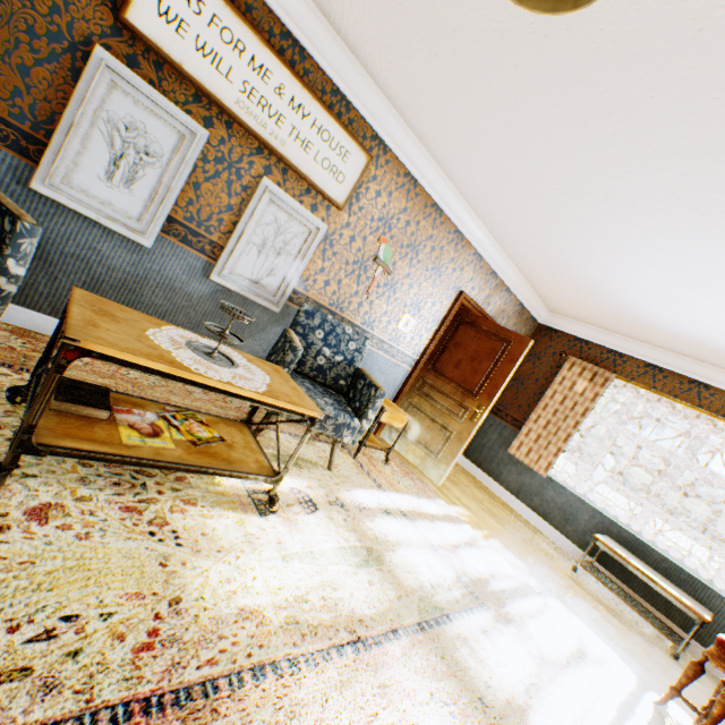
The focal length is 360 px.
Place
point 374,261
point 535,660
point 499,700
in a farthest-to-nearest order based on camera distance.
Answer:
point 374,261 → point 535,660 → point 499,700

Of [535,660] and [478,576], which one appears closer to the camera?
[535,660]

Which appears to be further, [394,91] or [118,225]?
[394,91]

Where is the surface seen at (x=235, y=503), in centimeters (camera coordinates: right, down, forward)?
(-75, 83, 214)

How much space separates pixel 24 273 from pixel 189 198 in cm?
141

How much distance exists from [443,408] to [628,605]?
3.32 m

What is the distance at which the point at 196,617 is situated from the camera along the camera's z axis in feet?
4.54

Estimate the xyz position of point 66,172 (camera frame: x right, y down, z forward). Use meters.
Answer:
(-2.00, -1.28, 2.45)

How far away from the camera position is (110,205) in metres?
2.66

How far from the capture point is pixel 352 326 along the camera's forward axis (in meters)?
4.36

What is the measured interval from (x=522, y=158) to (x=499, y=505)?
15.5ft

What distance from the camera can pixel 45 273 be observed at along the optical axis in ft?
8.64

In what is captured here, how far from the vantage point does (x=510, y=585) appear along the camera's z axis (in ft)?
10.4

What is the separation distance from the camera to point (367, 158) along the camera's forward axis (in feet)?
11.5

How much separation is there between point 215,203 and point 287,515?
8.33 feet

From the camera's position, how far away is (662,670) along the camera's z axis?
11.0 feet

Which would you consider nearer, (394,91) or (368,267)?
(394,91)

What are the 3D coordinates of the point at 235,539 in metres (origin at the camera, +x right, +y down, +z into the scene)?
(-0.66, 0.92, 1.87)

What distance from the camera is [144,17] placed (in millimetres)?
2316

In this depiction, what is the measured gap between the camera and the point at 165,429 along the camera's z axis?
6.57ft

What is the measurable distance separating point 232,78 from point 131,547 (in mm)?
3109

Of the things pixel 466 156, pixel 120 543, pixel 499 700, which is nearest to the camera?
pixel 120 543

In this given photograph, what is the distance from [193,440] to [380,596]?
54.7 inches
